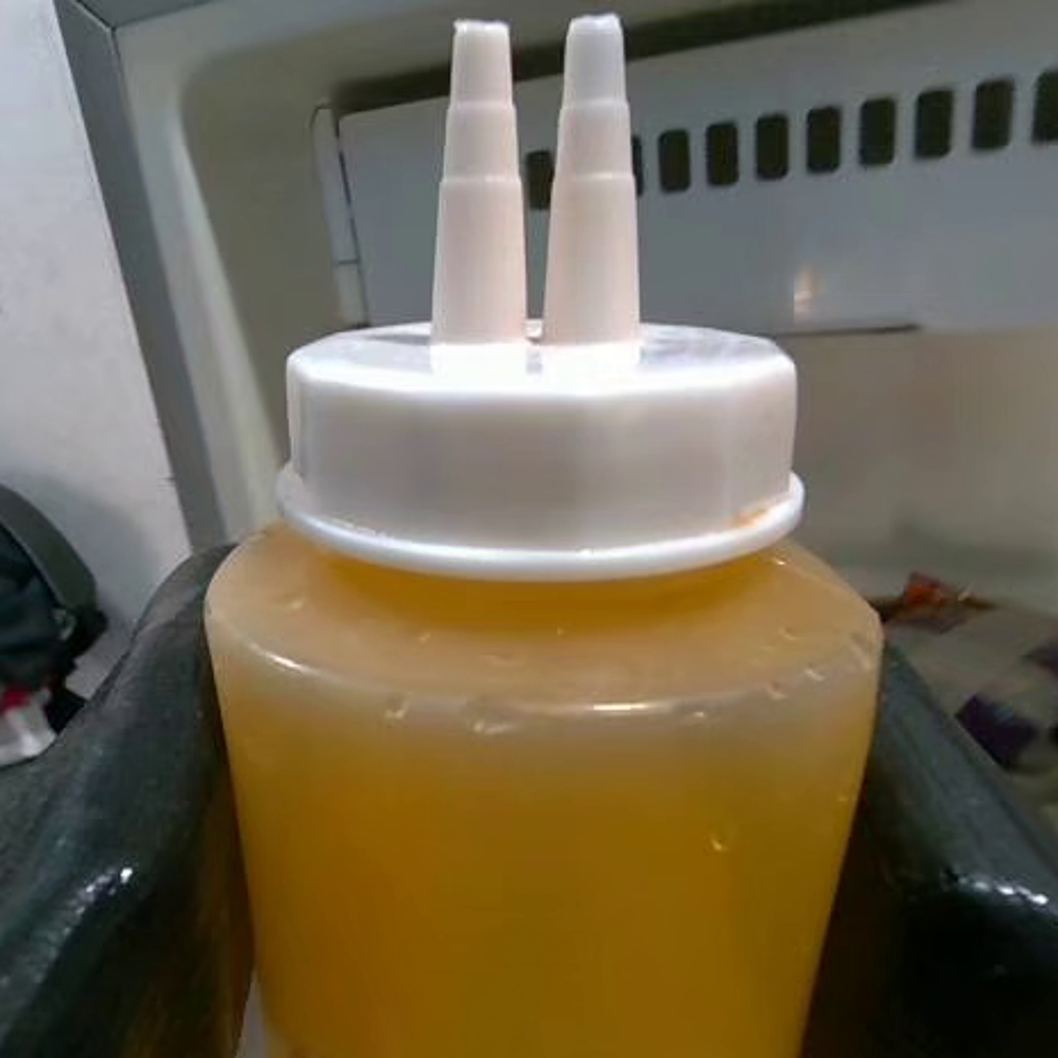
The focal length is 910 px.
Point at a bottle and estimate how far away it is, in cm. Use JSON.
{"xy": [549, 699], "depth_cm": 5.3}
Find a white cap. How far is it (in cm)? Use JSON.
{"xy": [467, 444], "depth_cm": 5.5}
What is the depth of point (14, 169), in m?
0.861
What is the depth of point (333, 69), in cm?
31.5
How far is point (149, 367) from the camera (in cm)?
32.2
